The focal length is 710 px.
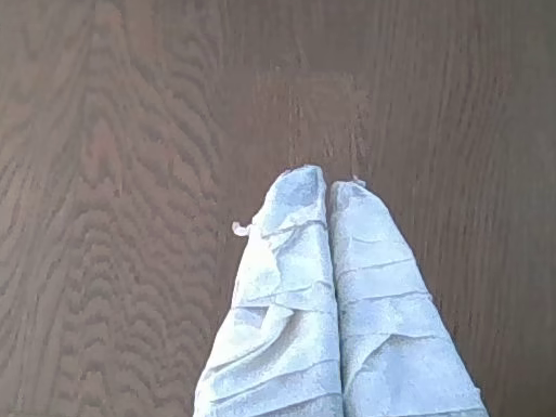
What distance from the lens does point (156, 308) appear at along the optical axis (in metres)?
0.65

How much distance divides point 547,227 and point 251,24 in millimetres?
345

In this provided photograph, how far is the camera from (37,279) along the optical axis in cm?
65.0

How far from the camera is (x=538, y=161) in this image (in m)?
0.68

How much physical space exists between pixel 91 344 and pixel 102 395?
1.87 inches

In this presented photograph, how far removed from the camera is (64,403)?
631 mm

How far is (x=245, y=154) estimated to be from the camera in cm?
67.5

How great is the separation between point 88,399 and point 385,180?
1.124 ft

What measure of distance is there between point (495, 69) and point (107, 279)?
0.42m

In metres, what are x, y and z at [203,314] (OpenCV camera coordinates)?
(-0.070, 0.098, 0.647)

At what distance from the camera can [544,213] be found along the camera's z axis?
0.67 metres

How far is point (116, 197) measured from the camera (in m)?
0.67

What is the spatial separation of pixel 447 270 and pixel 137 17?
38.8cm

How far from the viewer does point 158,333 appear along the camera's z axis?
25.36 inches

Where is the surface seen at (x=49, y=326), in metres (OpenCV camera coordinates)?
(-0.213, 0.110, 0.643)

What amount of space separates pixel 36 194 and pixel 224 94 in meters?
0.20

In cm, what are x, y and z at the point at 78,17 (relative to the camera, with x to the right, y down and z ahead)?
(-19.9, -18.9, 69.3)

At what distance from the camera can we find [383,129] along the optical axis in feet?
2.24
